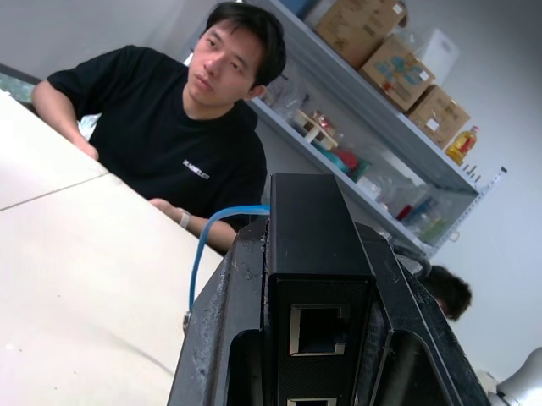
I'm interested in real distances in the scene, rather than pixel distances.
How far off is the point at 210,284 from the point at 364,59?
1.58 meters

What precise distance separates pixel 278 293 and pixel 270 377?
0.75 inches

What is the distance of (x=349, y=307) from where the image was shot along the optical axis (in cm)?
6.2

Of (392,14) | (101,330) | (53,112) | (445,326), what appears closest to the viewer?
(445,326)

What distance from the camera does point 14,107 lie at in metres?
0.59

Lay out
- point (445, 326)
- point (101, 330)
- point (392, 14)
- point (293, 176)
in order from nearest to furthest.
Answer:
point (445, 326), point (293, 176), point (101, 330), point (392, 14)

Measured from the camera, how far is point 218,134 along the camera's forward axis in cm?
89.2

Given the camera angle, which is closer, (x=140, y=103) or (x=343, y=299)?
(x=343, y=299)

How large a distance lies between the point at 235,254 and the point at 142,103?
2.905 ft

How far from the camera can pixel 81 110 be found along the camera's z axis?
830mm

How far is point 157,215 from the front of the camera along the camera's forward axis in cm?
69.1

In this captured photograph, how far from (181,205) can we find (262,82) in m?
0.37

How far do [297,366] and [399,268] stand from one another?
2.9 centimetres

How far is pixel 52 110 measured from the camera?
768 millimetres

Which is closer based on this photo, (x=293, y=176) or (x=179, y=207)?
(x=293, y=176)

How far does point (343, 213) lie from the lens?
7.7 cm

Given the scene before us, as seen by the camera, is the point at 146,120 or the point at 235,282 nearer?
the point at 235,282

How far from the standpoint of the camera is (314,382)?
0.224ft

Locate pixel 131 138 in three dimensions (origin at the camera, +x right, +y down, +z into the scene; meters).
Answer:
(-0.355, -0.169, 0.852)

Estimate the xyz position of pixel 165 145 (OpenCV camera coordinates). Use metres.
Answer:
(-0.272, -0.152, 0.868)

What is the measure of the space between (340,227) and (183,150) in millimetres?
852

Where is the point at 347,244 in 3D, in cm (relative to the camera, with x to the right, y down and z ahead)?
(1.5, 0.8, 6.7)

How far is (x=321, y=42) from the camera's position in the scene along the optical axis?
4.651ft
